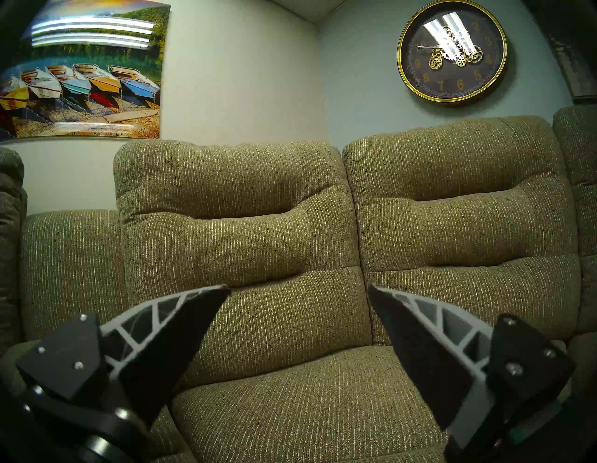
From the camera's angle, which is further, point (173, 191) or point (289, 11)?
point (289, 11)

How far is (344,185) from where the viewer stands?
73.3 centimetres

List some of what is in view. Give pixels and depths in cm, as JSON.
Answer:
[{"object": "clock", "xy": [452, 51], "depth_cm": 91.5}]

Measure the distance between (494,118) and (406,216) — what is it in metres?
0.46

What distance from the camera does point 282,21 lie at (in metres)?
1.44

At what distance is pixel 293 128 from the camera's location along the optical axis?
1426 mm

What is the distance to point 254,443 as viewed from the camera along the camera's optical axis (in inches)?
10.72

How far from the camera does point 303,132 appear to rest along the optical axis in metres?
1.48

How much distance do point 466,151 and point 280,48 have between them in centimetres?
141.4

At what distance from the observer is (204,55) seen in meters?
1.07

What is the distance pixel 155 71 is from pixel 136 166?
694 millimetres

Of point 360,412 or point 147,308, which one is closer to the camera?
point 147,308

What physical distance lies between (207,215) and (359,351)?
54.1cm

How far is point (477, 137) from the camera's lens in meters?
0.59

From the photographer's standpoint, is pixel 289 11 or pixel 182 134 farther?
pixel 289 11

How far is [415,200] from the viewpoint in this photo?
67.4 cm

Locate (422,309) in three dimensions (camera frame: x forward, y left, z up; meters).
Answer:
(0.081, -0.048, -0.031)

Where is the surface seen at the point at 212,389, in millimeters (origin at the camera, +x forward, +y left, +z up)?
(435, 176, -344)
